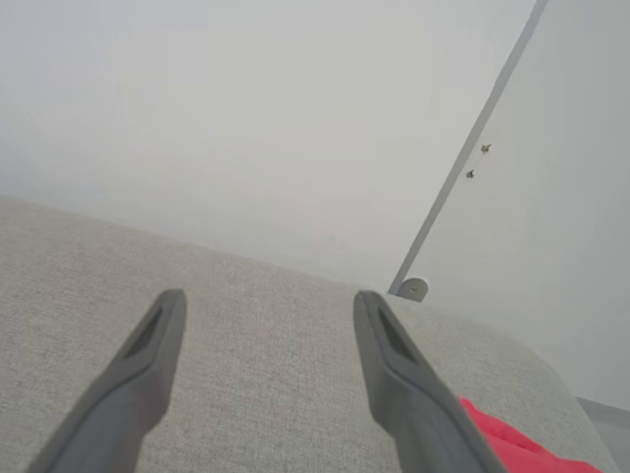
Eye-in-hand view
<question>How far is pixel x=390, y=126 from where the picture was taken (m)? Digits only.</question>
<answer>0.527</answer>
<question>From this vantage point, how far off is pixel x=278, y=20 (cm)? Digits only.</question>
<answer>45.5</answer>
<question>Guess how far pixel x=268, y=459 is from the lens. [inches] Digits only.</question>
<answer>9.4</answer>
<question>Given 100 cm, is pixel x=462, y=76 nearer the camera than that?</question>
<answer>yep</answer>
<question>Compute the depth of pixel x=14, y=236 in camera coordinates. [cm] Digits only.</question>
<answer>31.4</answer>
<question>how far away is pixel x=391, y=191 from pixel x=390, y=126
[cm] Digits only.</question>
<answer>8.7</answer>
